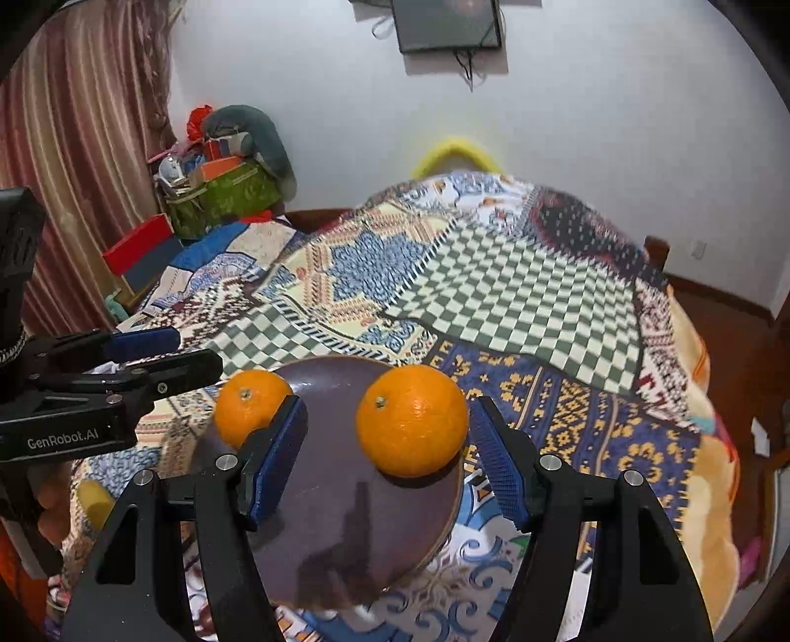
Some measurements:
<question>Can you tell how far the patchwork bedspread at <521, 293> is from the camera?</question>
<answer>Roughly 30.5 cm</answer>
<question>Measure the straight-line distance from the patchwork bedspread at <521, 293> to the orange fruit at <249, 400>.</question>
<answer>Roughly 27.8 cm</answer>
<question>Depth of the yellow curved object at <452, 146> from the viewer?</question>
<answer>Roughly 108.7 cm</answer>
